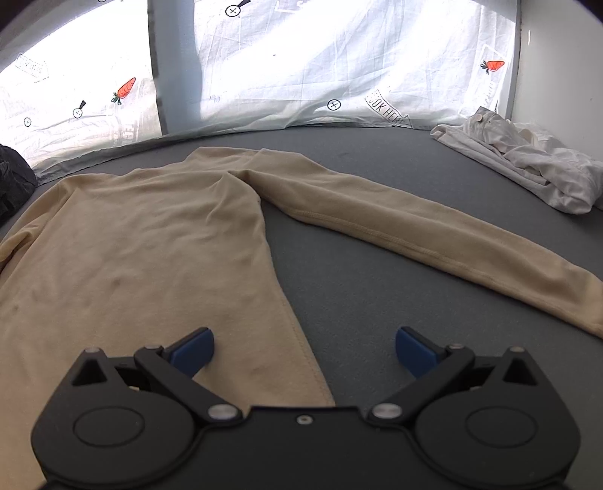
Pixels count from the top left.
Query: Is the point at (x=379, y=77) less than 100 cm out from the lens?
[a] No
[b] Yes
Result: b
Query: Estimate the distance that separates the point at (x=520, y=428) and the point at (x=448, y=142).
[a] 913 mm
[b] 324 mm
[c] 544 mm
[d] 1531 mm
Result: c
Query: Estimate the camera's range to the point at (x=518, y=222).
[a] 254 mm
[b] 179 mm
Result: a
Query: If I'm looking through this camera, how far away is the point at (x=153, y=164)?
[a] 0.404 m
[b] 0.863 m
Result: a
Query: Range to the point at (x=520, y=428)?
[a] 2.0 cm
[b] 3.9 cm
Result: b
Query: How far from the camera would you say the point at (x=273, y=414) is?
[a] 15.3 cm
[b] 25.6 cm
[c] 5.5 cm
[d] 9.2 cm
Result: c
